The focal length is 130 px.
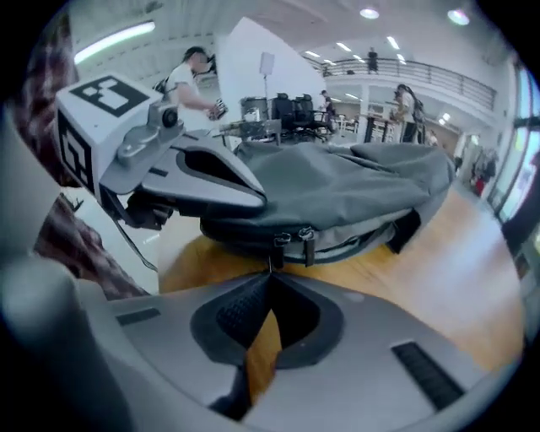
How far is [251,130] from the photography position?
1191mm

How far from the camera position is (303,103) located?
257.5 centimetres

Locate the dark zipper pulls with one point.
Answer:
(279,252)

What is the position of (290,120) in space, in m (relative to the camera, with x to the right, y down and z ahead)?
(0.422, -2.108, 2.568)

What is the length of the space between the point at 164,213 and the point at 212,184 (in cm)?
8.0

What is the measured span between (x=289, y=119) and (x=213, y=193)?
3.265 metres

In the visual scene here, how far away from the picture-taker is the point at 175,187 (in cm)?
8.2

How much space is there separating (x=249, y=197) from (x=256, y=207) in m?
0.013

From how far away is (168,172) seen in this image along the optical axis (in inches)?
3.25

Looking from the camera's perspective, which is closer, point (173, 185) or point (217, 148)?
point (173, 185)

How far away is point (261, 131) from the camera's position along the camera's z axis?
1244 mm

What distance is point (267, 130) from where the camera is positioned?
1.279 m

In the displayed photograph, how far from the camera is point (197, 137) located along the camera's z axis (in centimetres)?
12.1

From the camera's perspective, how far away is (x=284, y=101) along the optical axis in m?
2.468

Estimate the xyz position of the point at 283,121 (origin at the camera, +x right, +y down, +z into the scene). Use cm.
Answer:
(25.1, -210.6, 263.8)
